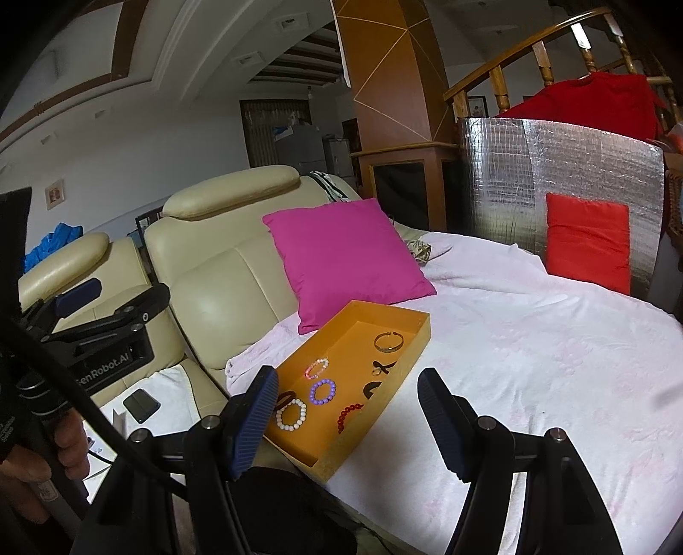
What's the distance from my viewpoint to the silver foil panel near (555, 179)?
74.4 centimeters
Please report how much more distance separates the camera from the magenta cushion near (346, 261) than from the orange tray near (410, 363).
21.2 centimeters
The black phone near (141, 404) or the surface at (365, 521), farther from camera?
the black phone near (141, 404)
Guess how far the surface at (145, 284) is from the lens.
69.2 centimeters
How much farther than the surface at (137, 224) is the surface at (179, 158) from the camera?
130.5 centimeters
